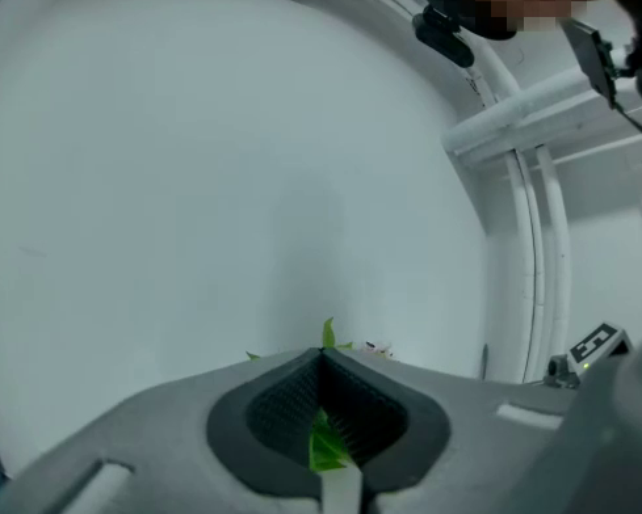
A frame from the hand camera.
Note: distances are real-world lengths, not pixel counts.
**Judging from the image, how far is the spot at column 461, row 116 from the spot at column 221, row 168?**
1783 mm.

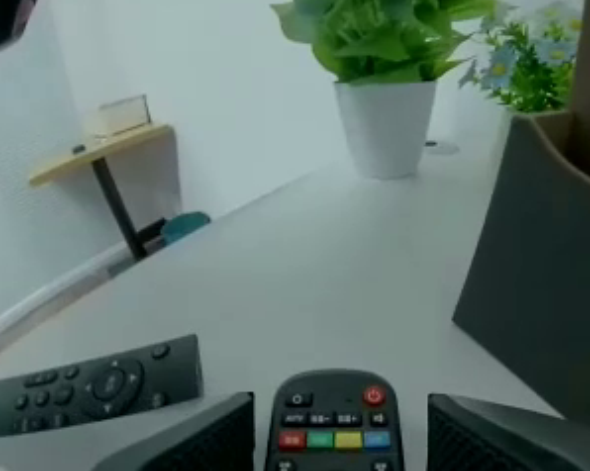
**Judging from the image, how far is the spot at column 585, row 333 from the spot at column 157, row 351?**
170 mm.

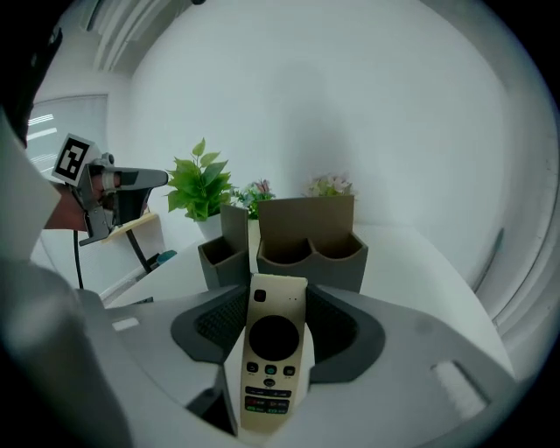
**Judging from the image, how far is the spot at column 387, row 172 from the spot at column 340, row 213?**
350 mm.

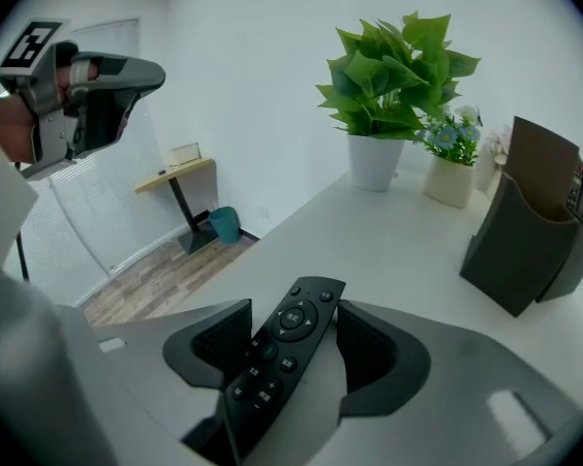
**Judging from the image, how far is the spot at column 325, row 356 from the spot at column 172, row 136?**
1902 mm.

